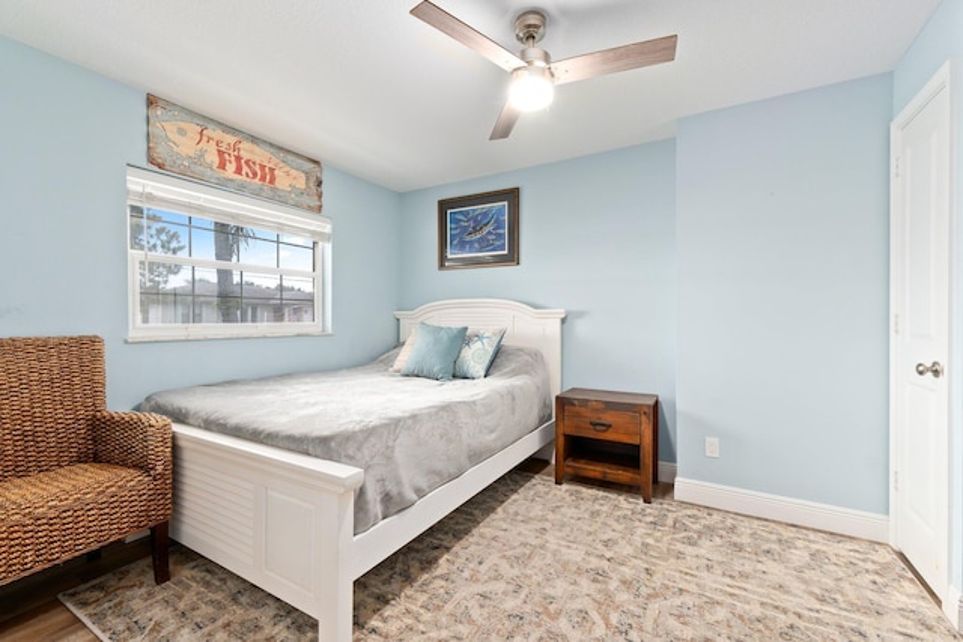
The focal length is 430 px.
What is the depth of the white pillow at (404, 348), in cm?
325.0
